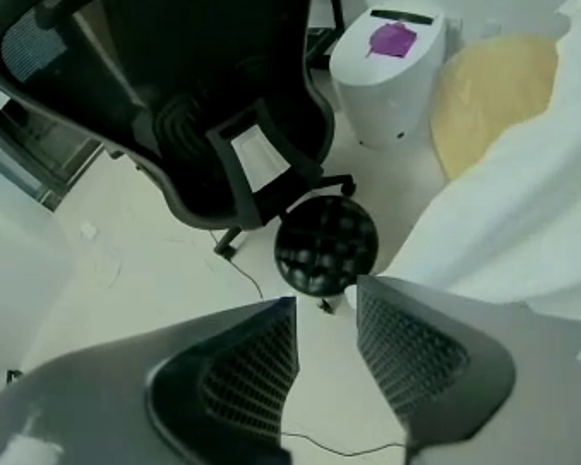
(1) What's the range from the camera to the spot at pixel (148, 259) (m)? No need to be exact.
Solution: ~1.29m
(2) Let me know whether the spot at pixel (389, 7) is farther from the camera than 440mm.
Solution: Yes
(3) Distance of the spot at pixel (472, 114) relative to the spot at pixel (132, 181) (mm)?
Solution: ~1787mm
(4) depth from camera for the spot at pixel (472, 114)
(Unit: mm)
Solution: ~290mm
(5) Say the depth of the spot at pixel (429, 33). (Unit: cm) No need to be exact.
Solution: ~70cm
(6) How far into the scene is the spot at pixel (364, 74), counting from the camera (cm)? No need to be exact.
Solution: ~76cm
